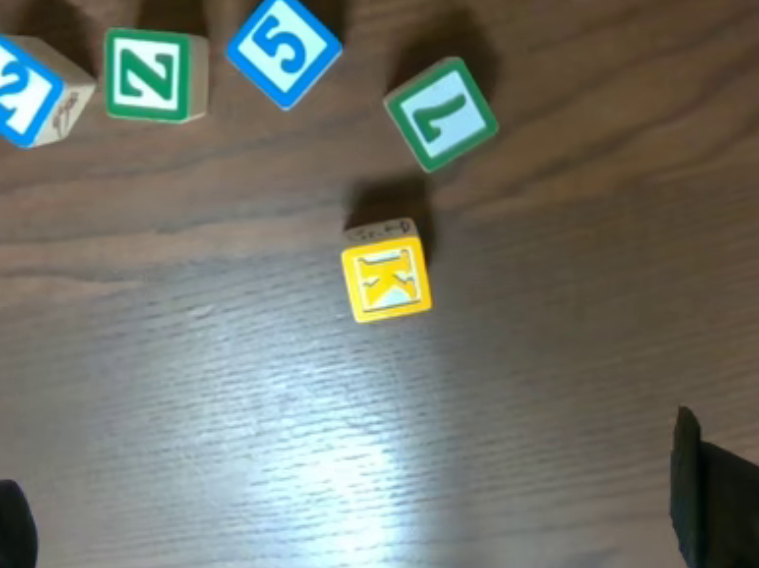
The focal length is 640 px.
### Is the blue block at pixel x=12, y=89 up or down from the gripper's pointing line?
In the gripper's frame, pointing straight at the blue block at pixel x=12, y=89 requires the gripper to move up.

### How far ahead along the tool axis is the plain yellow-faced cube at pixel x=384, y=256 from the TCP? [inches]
Counting only the direction the gripper points, the plain yellow-faced cube at pixel x=384, y=256 is ahead of the jaw tips by 5.9 in.

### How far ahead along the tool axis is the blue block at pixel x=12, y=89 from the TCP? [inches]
Counting only the direction the gripper points, the blue block at pixel x=12, y=89 is ahead of the jaw tips by 6.3 in.

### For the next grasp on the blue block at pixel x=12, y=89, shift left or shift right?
Aligning the TCP with the blue block at pixel x=12, y=89 requires a shift to the left.

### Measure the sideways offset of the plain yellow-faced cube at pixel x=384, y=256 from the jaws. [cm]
Centering the tool tip on the plain yellow-faced cube at pixel x=384, y=256 calls for a sideways translation of 1.9 cm right.

